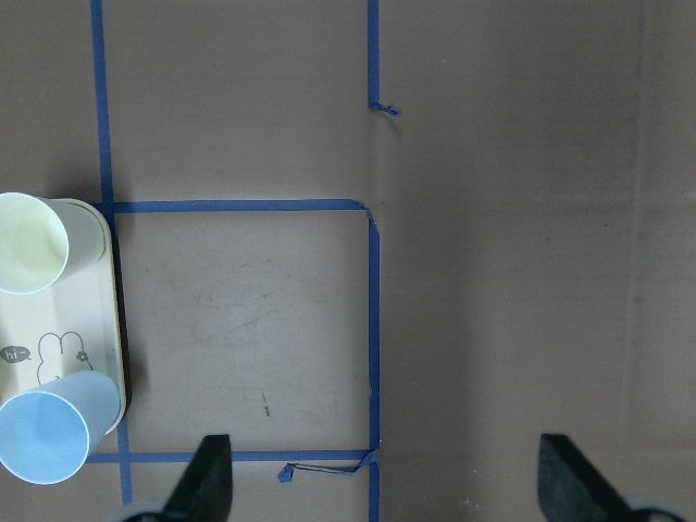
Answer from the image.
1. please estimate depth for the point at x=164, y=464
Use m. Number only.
0.485
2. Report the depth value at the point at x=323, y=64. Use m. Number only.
0.438
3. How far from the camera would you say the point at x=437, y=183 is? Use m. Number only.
0.452
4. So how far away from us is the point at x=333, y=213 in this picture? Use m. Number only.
0.455
